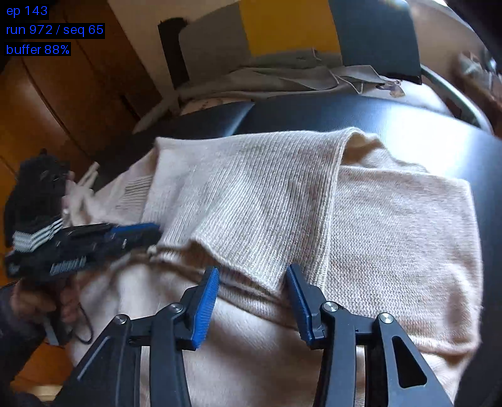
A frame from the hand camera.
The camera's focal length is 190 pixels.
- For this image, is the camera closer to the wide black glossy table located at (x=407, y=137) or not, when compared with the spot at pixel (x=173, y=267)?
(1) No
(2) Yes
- (1) No
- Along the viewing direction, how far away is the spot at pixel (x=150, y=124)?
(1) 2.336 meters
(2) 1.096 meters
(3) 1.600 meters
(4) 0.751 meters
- (4) 0.751 meters
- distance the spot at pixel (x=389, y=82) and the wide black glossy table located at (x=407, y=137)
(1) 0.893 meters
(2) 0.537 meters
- (2) 0.537 meters
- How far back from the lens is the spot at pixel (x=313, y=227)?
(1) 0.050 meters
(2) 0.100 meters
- (2) 0.100 meters
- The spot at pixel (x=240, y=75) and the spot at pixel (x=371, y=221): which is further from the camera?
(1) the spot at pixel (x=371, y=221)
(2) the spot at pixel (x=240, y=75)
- (2) the spot at pixel (x=240, y=75)
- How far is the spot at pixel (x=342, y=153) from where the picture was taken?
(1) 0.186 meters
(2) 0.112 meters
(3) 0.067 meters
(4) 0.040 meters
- (2) 0.112 meters
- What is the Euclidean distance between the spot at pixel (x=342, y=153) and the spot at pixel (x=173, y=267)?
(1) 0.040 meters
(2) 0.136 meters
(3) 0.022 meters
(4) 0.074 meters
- (2) 0.136 meters
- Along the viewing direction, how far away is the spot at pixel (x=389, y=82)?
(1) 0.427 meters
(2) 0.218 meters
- (1) 0.427 meters
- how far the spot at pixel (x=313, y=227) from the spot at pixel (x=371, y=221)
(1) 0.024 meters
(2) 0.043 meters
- (2) 0.043 meters
